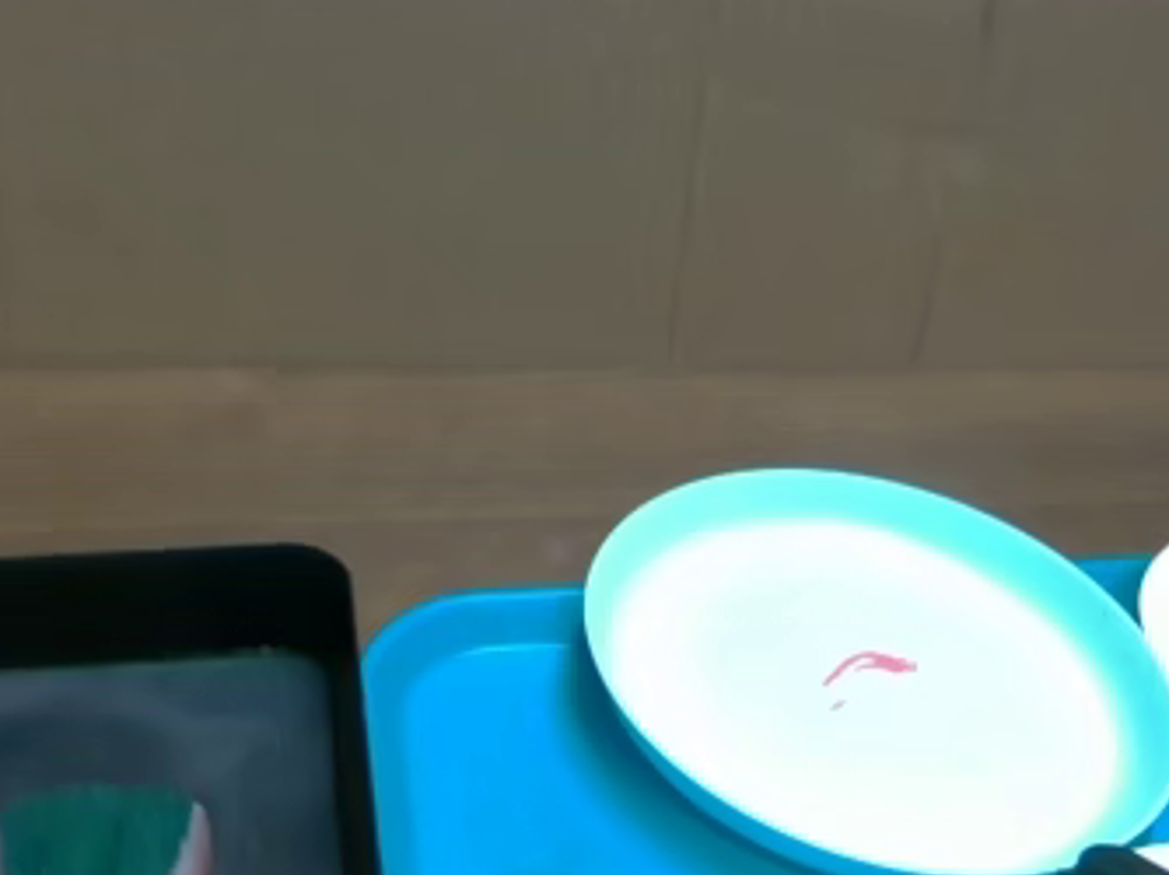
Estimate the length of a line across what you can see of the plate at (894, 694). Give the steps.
Physical size ≈ 18.2 cm
Edges: (592, 567), (1167, 797)
Apparent size = √((1167 - 592)² + (797 - 567)²) = 619 px
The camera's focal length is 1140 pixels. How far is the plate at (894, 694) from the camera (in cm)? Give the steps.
Distance = focal length · physical size / apparent size = 1140 · 18.2 / 619 = 33.5 cm
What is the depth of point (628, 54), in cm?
55.9
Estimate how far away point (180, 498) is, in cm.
48.8
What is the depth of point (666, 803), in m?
0.34
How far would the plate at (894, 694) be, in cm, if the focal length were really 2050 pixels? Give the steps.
Distance = focal length · physical size / apparent size = 2050 · 18.2 / 619 = 60.3 cm
